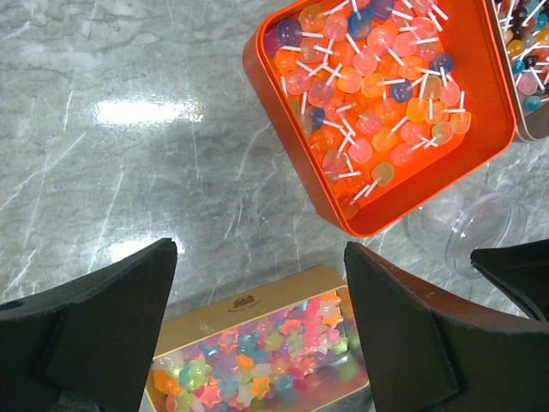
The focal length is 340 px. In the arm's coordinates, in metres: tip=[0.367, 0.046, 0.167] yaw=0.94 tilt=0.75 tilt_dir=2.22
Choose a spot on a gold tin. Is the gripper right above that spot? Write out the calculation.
Gold tin: at (257, 353)
Spot straight below the gripper: (222, 199)
Error right in the image ≈ 0.031 m
Error up in the image ≈ -0.149 m
Image right, in the arm's axes = (cos(yaw), sin(yaw)) = (cos(0.94), sin(0.94)) = (0.590, 0.808)
Image up, in the arm's axes = (-sin(yaw), cos(yaw)) = (-0.808, 0.590)
Move = error right × image right + error up × image up = 0.031 × (0.590, 0.808) + (-0.149) × (-0.808, 0.590) = (0.139, -0.063) m
New position = tip + move = (0.367, 0.046) + (0.139, -0.063) = (0.506, -0.017) m
Distance to move = √(0.139² + (-0.063)²) = 0.153 m
Lined up (within 0.02 m)? 0.153 ≥ 0.02, so no
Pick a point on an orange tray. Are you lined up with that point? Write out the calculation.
Orange tray: at (378, 94)
Spot straight below the gripper: (222, 199)
Error right in the image ≈ 0.143 m
Error up in the image ≈ 0.096 m
Image right, in the arm's axes = (cos(yaw), sin(yaw)) = (cos(0.94), sin(0.94)) = (0.590, 0.808)
Image up, in the arm's axes = (-sin(yaw), cos(yaw)) = (-0.808, 0.590)
Move = error right × image right + error up × image up = 0.143 × (0.590, 0.808) + 0.096 × (-0.808, 0.590) = (0.007, 0.172) m
New position = tip + move = (0.367, 0.046) + (0.007, 0.172) = (0.374, 0.218) m
Distance to move = √(0.007² + 0.172²) = 0.172 m
Lined up (within 0.02 m)? 0.172 ≥ 0.02, so no
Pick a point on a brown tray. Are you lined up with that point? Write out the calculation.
Brown tray: at (527, 60)
Spot straight below the gripper: (222, 199)
Error right in the image ≈ 0.307 m
Error up in the image ≈ 0.138 m
Image right, in the arm's axes = (cos(yaw), sin(yaw)) = (cos(0.94), sin(0.94)) = (0.590, 0.808)
Image up, in the arm's axes = (-sin(yaw), cos(yaw)) = (-0.808, 0.590)
Move = error right × image right + error up × image up = 0.307 × (0.590, 0.808) + 0.138 × (-0.808, 0.590) = (0.070, 0.329) m
New position = tip + move = (0.367, 0.046) + (0.070, 0.329) = (0.437, 0.375) m
Distance to move = √(0.070² + 0.329²) = 0.336 m
Lined up (within 0.02 m)? 0.336 ≥ 0.02, so no
